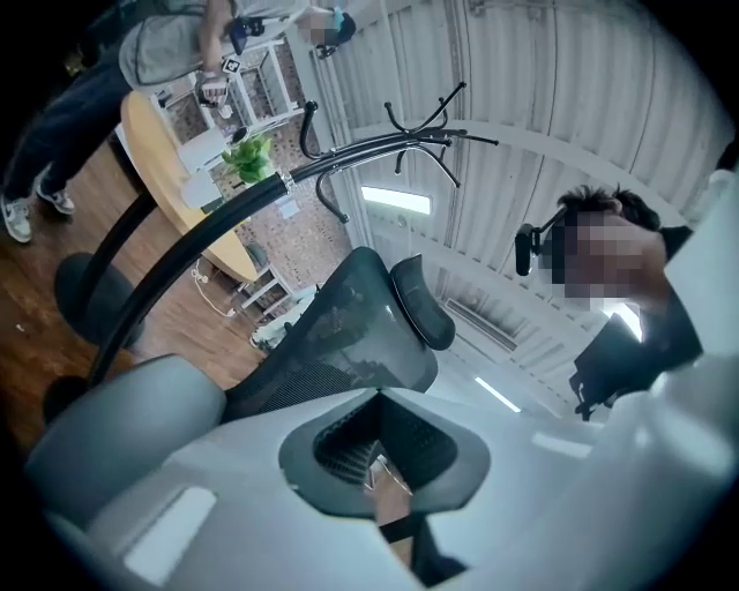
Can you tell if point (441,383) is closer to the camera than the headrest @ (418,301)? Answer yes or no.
No
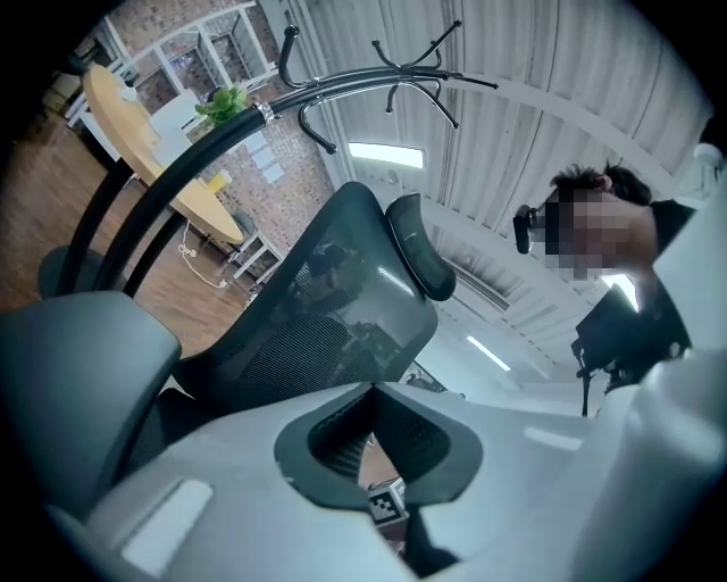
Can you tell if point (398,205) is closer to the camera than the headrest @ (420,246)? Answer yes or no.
Yes
